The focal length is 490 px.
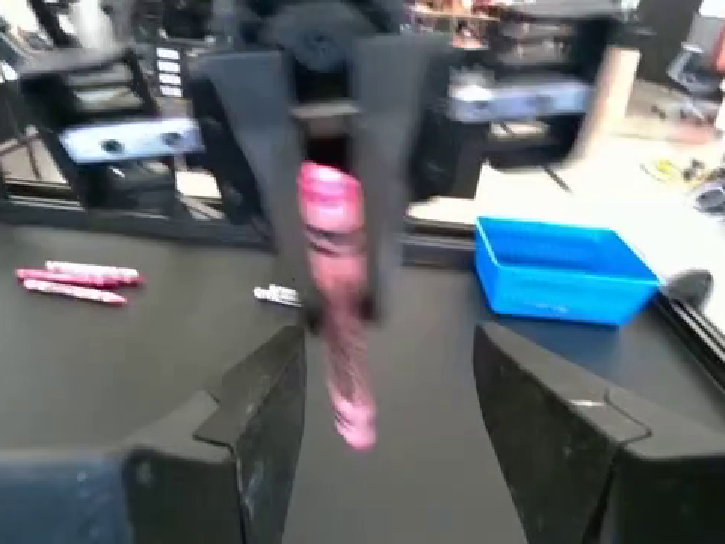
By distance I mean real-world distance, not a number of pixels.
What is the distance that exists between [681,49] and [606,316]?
4636 mm

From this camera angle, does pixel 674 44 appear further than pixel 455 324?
Yes

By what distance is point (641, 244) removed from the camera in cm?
264.6

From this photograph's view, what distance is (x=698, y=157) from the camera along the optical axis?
362.1 cm

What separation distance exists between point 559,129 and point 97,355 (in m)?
0.35

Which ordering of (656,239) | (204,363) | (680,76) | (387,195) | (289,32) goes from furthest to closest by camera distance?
(680,76), (656,239), (204,363), (289,32), (387,195)

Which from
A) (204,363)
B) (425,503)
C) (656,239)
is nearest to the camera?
(425,503)

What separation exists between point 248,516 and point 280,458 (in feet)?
0.06

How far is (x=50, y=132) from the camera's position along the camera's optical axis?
14.8 centimetres

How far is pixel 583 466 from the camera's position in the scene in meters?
0.07

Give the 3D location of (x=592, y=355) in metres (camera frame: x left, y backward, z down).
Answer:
(-0.199, -0.433, 0.073)

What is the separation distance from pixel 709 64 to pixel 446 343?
4.57 m

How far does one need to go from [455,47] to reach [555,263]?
45.1 cm

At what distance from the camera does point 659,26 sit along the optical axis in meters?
4.06

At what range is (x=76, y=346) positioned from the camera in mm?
367

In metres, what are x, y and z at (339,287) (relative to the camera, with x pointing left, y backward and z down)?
(0.005, -0.106, 0.003)

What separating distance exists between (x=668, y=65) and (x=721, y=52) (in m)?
0.42

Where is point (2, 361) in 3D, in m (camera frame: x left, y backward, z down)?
(0.263, -0.344, 0.066)

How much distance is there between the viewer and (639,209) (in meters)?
3.11

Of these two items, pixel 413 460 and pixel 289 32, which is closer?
pixel 289 32

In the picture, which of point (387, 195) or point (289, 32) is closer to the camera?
point (387, 195)

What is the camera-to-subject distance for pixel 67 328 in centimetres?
38.3

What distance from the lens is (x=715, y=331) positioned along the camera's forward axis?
45.6 centimetres
